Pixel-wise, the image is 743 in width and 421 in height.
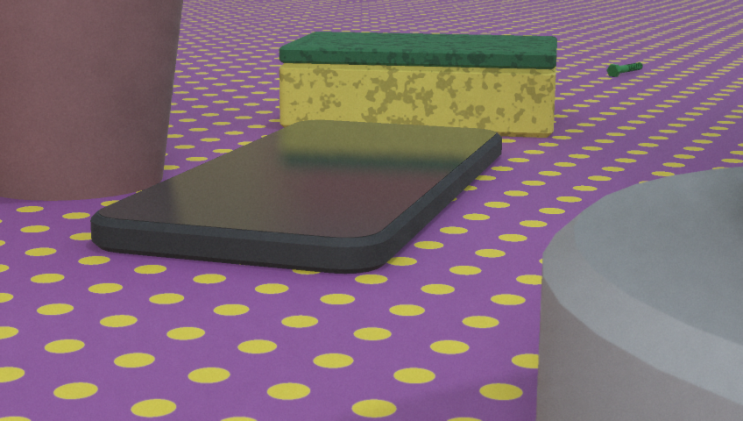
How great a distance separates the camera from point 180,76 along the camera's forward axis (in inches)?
23.25

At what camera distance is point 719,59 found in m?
0.68

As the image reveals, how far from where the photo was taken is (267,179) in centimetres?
31.7

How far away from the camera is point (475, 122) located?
16.84 inches

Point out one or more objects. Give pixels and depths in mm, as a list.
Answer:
- phone (303, 197): 296 mm
- sponge (421, 80): 427 mm

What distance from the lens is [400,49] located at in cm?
42.7

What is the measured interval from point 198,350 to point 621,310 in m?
0.10

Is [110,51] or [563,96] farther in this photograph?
[563,96]

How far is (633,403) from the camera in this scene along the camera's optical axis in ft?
0.41

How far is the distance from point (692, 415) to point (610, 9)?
1.00 m

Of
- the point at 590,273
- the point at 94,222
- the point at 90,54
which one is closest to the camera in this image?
the point at 590,273

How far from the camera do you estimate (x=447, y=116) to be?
42.9 centimetres

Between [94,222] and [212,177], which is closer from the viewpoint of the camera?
[94,222]

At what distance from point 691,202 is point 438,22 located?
0.76 meters

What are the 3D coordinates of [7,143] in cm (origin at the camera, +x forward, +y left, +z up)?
(32.3, 10.0, 1.8)

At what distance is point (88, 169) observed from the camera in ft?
1.07

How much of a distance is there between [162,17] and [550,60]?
15.2cm

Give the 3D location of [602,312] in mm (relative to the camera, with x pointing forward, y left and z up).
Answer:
(133, -26, -12)
